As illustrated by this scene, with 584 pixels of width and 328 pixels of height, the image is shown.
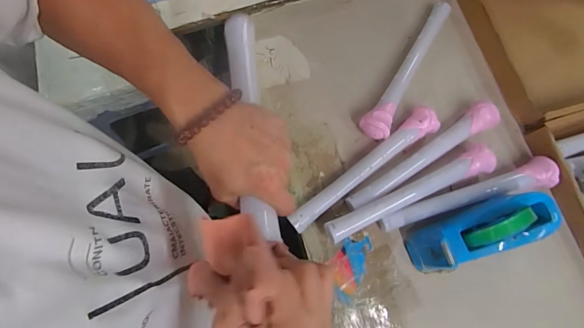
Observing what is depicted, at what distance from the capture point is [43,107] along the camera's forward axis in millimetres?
252

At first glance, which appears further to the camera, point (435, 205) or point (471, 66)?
point (471, 66)

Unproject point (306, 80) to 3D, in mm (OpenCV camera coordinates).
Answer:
(28, -158, 650)

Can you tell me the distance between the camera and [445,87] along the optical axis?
718mm

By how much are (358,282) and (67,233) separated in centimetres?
44.1

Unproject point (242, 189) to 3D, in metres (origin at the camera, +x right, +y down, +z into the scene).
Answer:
(-0.040, 0.021, 0.286)

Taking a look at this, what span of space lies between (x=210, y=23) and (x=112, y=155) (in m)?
0.454

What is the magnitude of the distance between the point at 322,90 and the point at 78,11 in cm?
44.5

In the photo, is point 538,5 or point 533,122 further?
point 538,5

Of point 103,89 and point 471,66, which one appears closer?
point 471,66

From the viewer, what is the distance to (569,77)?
26.31 inches

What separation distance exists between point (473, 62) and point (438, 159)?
246 mm

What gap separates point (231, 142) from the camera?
11.00 inches

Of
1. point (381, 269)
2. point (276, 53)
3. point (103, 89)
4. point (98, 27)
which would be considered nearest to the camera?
point (98, 27)

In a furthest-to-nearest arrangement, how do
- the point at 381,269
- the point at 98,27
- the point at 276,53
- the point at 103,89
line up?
the point at 103,89 → the point at 276,53 → the point at 381,269 → the point at 98,27

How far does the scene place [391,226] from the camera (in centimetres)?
55.6

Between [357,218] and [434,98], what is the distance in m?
0.293

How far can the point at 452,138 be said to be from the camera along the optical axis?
594 millimetres

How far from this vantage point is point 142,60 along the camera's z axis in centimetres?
27.3

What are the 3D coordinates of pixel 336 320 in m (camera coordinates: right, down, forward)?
(0.070, 0.243, 0.546)

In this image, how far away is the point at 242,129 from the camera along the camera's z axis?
0.282 metres

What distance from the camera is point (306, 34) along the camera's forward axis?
2.205 feet

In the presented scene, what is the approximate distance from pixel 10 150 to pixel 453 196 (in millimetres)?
572
